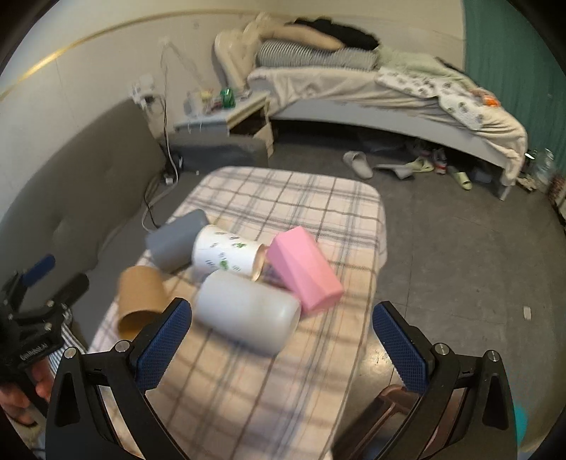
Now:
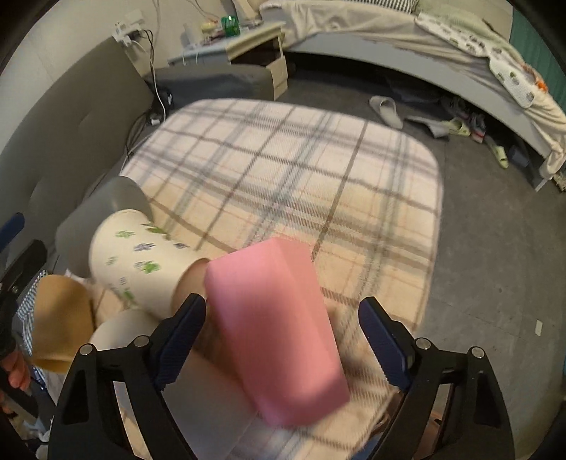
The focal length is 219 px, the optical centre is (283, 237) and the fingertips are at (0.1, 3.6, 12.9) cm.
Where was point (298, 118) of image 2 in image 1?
[295, 180]
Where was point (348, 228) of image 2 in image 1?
[330, 232]
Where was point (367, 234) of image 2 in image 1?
[340, 233]
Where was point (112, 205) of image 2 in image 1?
[200, 223]
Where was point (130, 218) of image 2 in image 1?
[217, 228]
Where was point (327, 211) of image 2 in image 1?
[318, 226]
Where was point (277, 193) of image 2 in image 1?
[291, 220]
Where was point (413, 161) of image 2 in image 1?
[363, 196]
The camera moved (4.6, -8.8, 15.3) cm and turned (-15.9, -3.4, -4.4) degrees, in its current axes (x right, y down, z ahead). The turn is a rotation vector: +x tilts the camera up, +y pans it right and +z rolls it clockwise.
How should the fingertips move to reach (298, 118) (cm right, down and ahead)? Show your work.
Match in image 1: (295, 180)
Lens distortion: noticeable, but triangulation still works here
With the camera's turn undone = (295, 180) rotated by (15.9, 3.4, 4.4) degrees = (318, 109)
Shift in x = 318 - 298 = 20 px
Pixels from centre = 318 - 283 = 35 px
Depth = (focal length × move right - pixels from centre × move ahead) / shift = (219 × 4.6 - 35 × 15.3) / 20 = (1007.4 - 535.5) / 20 = 471.9 / 20 = 23.6 cm
Right of the camera ≈ 1.8 cm
Down from the camera ≈ -14.4 cm
Offset = (right, down, depth) - fingertips = (1.8, -14.4, 23.6) - (0.1, 3.6, 12.9) = (1.7, -18.0, 10.7) cm
Between the fingers? no
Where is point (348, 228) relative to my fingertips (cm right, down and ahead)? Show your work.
Match in image 1: (330, 232)
Lens distortion: small
With the camera's turn undone = (330, 232) rotated by (15.9, 3.4, 4.4) degrees = (349, 173)
Shift in y = 173 - 228 = -55 px
Pixels from centre = 173 - 237 = -64 px
Depth = (focal length × move down - pixels from centre × move ahead) / shift = (219 × (-8.8) - (-64) × 15.3) / (-55) = (-1927.2 - (-979.2)) / (-55) = -948 / (-55) = 17.2 cm
Right of the camera ≈ 5.3 cm
Down from the camera ≈ -0.8 cm
Offset = (right, down, depth) - fingertips = (5.3, -0.8, 17.2) - (0.1, 3.6, 12.9) = (5.2, -4.4, 4.3) cm
Between the fingers? no
